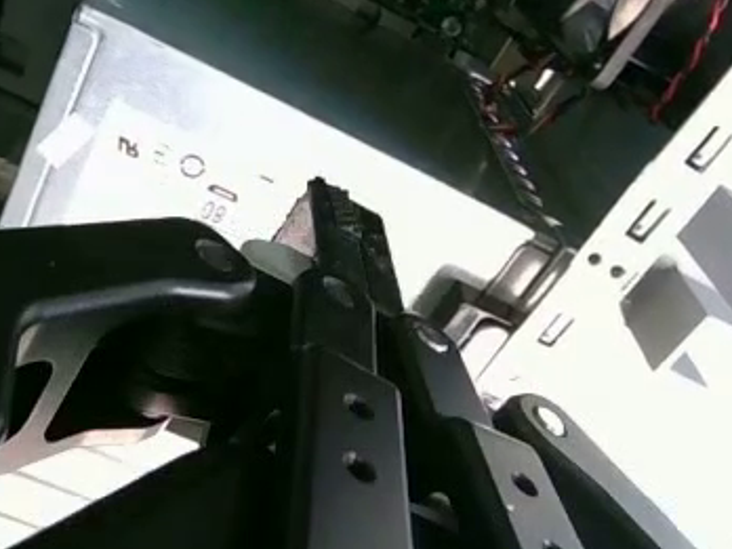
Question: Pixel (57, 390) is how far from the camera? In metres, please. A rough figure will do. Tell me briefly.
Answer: Pixel (57, 390) sits 0.10 metres from the camera.

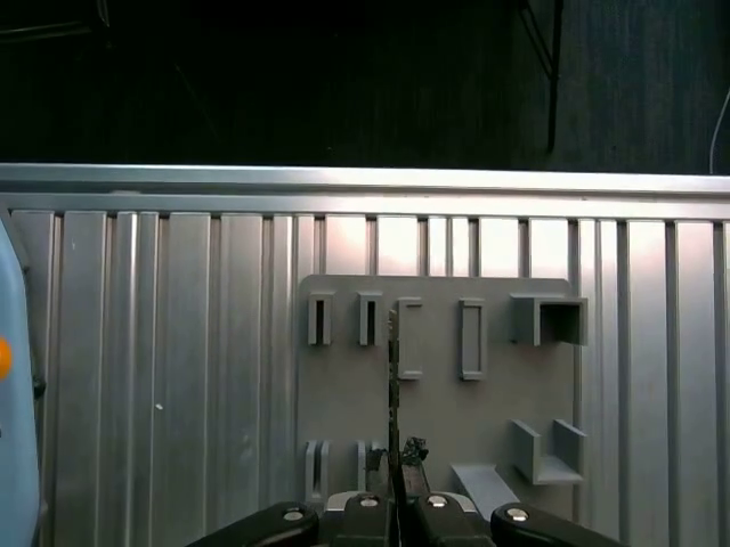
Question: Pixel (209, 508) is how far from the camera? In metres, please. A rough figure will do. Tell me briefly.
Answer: Pixel (209, 508) sits 0.34 metres from the camera.

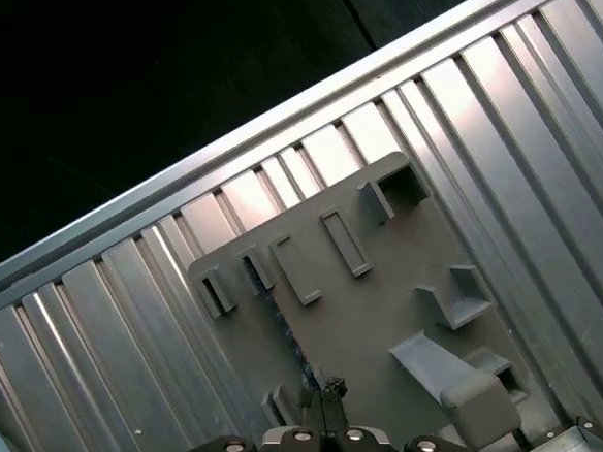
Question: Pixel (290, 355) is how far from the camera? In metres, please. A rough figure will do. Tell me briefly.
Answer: Pixel (290, 355) sits 0.33 metres from the camera.

